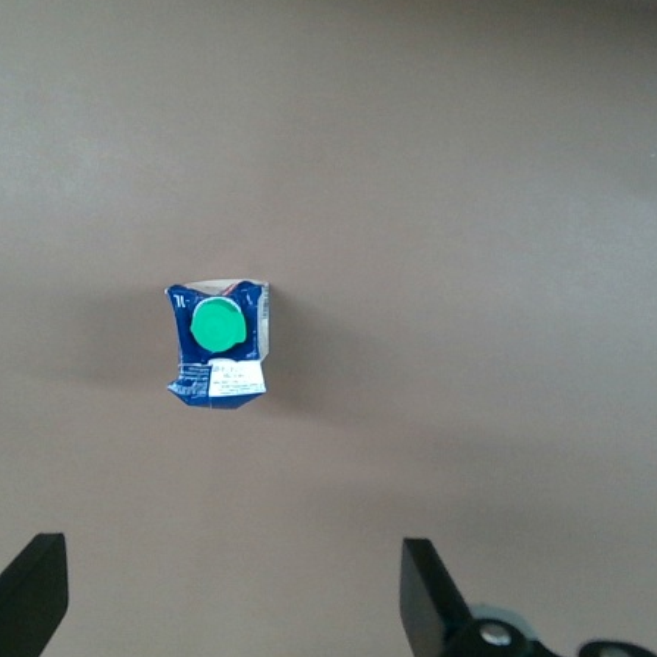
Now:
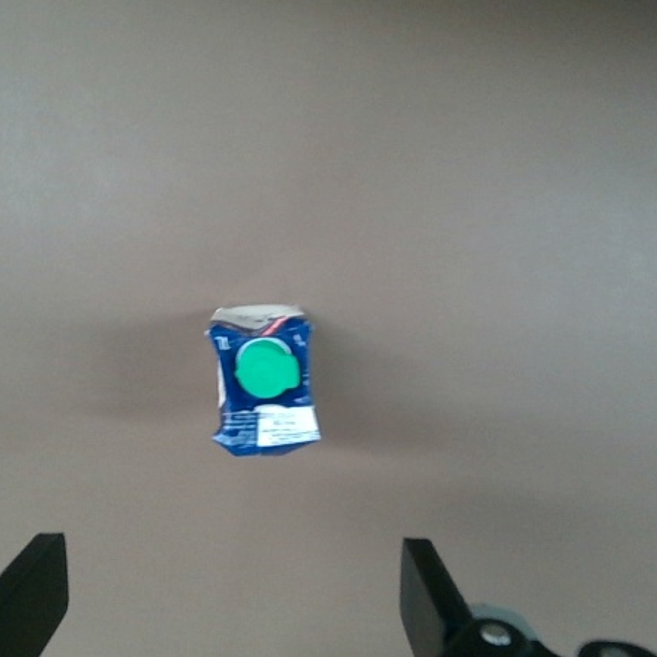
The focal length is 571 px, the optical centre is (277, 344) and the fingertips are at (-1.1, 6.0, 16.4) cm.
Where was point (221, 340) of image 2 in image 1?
[178, 298]
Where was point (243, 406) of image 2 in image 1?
[196, 359]
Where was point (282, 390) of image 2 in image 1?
[232, 344]
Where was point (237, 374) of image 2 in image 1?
[191, 329]
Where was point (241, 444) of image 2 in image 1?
[194, 394]
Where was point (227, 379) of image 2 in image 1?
[181, 334]
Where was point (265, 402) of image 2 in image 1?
[217, 356]
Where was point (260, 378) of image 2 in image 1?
[212, 333]
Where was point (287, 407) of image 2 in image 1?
[236, 362]
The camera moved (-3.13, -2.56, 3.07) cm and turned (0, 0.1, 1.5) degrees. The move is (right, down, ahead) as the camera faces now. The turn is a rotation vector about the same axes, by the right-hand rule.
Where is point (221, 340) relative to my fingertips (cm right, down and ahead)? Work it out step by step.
Same point in image 1: (178, 298)
Lens distortion: small
Without the rotation = (178, 298) rotated by (0, -0.1, -1.5) degrees = (176, 301)
Parallax in x = 176 − 221 = -45 px
Pixels from centre = 176 − 277 = -101 px
Depth = (focal length × move right − pixels from centre × move ahead) / parallax = (571 × (-3.13) − (-101) × 3.07) / (-45) = (-1787.23 − (-310.07)) / (-45) = -1477.16 / (-45) = 32.8 cm
Right of the camera = (x − centre x) × depth / focal length = (221 − 277) × 32.8 / 571 = -3.2 cm
Down from the camera = (y − centre y) × depth / focal length = (340 − 344) × 32.8 / 571 = -0.2 cm
From the fingertips = (right, down, depth) − fingertips = (-3.2, -0.2, 32.8) − (-1.1, 6.0, 16.4) = (-2.1, -6.2, 16.4) cm
Between the fingers? no
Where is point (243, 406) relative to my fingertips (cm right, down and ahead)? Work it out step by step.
Same point in image 1: (196, 359)
Lens distortion: small
Without the rotation = (196, 359) rotated by (0, -0.1, -1.5) degrees = (195, 361)
Parallax in x = 195 − 243 = -48 px
Pixels from centre = 195 − 277 = -82 px
Depth = (focal length × move right − pixels from centre × move ahead) / parallax = (571 × (-3.13) − (-82) × 3.07) / (-48) = (-1787.23 − (-251.74)) / (-48) = -1535.49 / (-48) = 32.0 cm
Right of the camera = (x − centre x) × depth / focal length = (243 − 277) × 32.0 / 571 = -1.9 cm
Down from the camera = (y − centre y) × depth / focal length = (406 − 344) × 32.0 / 571 = 3.5 cm
From the fingertips = (right, down, depth) − fingertips = (-1.9, 3.5, 32.0) − (-1.1, 6.0, 16.4) = (-0.8, -2.5, 15.6) cm
Between the fingers? no
